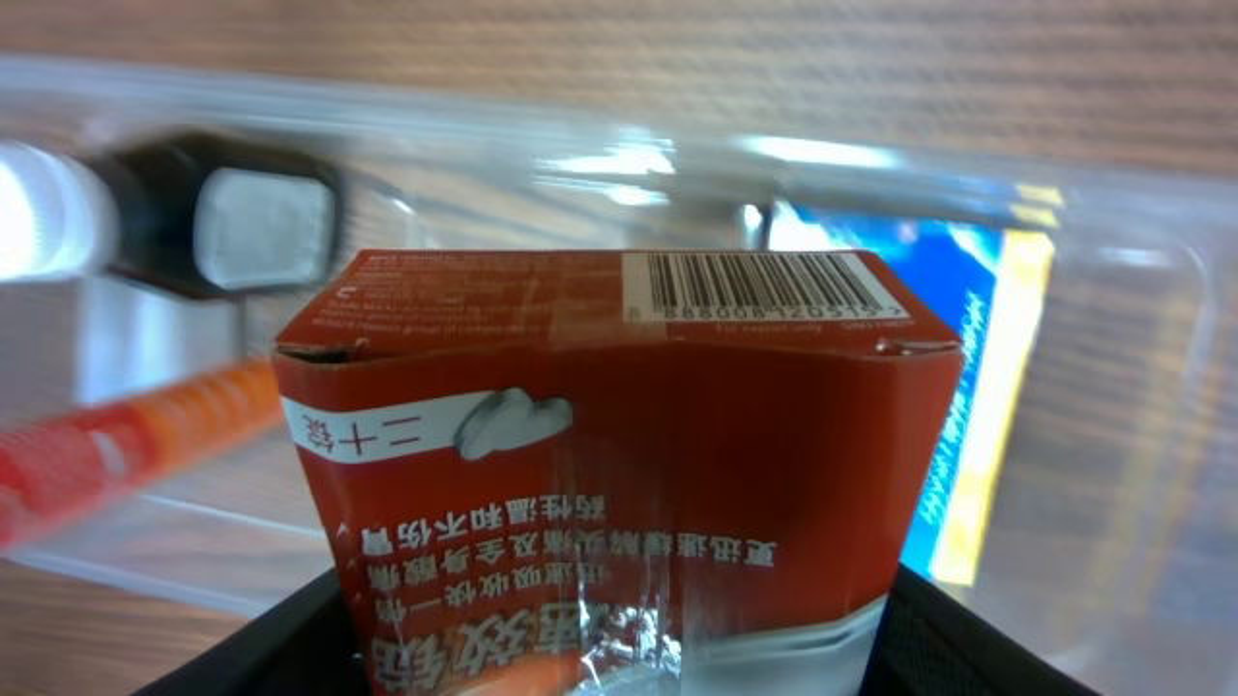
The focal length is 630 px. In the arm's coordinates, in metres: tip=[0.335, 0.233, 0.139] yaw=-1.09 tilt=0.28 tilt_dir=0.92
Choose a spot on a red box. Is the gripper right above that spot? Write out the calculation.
Red box: at (616, 432)
Spot straight below the gripper: (612, 575)
Error right in the image ≈ 0.003 m
Error up in the image ≈ 0.030 m
Image right, in the arm's axes = (cos(yaw), sin(yaw)) = (cos(-1.09), sin(-1.09)) = (0.462, -0.887)
Image up, in the arm's axes = (-sin(yaw), cos(yaw)) = (0.887, 0.462)
Move = error right × image right + error up × image up = 0.003 × (0.462, -0.887) + 0.030 × (0.887, 0.462) = (0.028, 0.011) m
New position = tip + move = (0.335, 0.233) + (0.028, 0.011) = (0.363, 0.244) m
Distance to move = √(0.028² + 0.011²) = 0.030 m
Lined up (within 0.02 m)? 0.030 ≥ 0.02, so no
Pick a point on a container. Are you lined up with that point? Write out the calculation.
Container: at (1107, 573)
Spot straight below the gripper: (612, 575)
Error right in the image ≈ 0.165 m
Error up in the image ≈ -0.073 m
Image right, in the arm's axes = (cos(yaw), sin(yaw)) = (cos(-1.09), sin(-1.09)) = (0.462, -0.887)
Image up, in the arm's axes = (-sin(yaw), cos(yaw)) = (0.887, 0.462)
Move = error right × image right + error up × image up = 0.165 × (0.462, -0.887) + (-0.073) × (0.887, 0.462) = (0.011, -0.180) m
New position = tip + move = (0.335, 0.233) + (0.011, -0.180) = (0.346, 0.053) m
Distance to move = √(0.011² + (-0.180)²) = 0.180 m
Lined up (within 0.02 m)? 0.180 ≥ 0.02, so no
